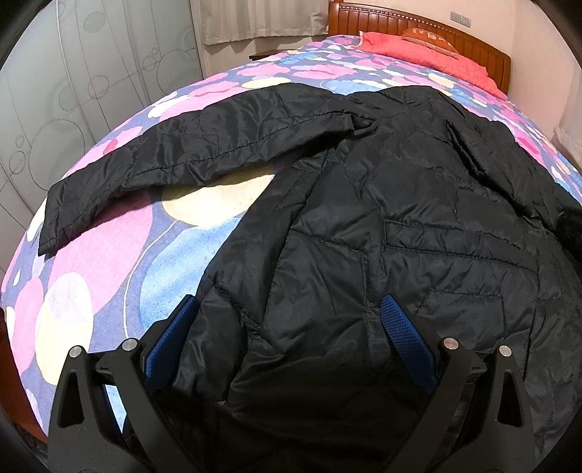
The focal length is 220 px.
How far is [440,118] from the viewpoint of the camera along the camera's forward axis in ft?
0.752

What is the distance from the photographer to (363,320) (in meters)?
0.090

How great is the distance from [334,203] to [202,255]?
0.299ft

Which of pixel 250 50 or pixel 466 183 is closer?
pixel 466 183

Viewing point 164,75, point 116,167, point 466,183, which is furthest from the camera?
point 164,75

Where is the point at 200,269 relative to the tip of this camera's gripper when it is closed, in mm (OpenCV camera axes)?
(-58, -13, 5)

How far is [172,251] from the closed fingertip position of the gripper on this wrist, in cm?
8.8

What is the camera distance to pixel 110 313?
0.375 ft

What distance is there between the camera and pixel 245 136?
0.191 m

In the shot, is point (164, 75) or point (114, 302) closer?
point (114, 302)

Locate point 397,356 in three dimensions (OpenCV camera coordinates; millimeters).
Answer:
(47, 54, 81)

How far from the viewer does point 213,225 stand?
15.6cm

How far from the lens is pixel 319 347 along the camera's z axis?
3.34 inches

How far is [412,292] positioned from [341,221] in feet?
0.169

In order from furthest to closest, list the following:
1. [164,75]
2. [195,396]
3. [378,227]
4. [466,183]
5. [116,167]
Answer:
[164,75] > [116,167] > [466,183] > [378,227] > [195,396]

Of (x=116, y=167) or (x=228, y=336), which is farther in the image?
(x=116, y=167)

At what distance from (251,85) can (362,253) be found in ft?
1.368

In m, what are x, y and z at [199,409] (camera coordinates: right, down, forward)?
(-0.042, 0.080, 0.073)

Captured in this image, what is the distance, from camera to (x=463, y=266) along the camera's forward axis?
9.4 cm

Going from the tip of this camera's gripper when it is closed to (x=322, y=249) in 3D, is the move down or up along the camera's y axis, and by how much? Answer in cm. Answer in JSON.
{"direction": "up", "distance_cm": 2.8}

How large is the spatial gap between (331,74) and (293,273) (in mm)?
534

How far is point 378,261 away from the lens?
0.340 ft

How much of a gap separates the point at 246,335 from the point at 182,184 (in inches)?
5.54

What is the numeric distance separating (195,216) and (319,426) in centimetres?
15.8

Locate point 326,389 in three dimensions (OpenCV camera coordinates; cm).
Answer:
(1.4, 6.4, 7.6)

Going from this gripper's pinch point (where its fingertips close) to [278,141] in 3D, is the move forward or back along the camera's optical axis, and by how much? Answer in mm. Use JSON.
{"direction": "forward", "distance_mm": 47}

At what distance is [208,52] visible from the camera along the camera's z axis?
1.583m
